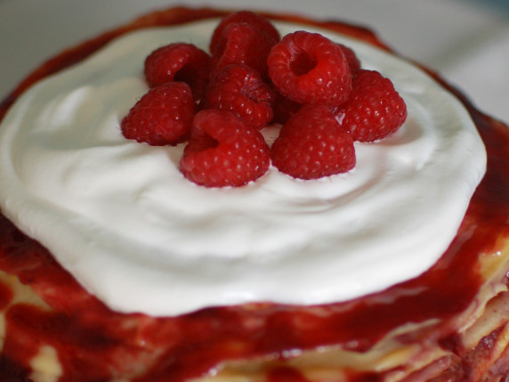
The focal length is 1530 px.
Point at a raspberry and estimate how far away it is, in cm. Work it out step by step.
Location: (223, 150)
Edge pixels: (186, 145), (270, 158)
Span in pixels = √((270 - 186)² + (158 - 145)²) = 85 px
Physical span ≈ 2.1 cm
Depth = focal length × physical span / span in pixels = 1530 × 2.1 / 85 = 37.8 cm
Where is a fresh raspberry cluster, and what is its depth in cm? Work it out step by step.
Location: (261, 101)
Edge pixels: (135, 104), (406, 107)
Span in pixels = √((406 - 135)² + (107 - 104)²) = 271 px
Physical span ≈ 7.0 cm
Depth = focal length × physical span / span in pixels = 1530 × 7.0 / 271 = 39.5 cm
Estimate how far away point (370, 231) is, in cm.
36.9
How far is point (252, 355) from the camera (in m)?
0.352
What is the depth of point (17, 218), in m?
0.381
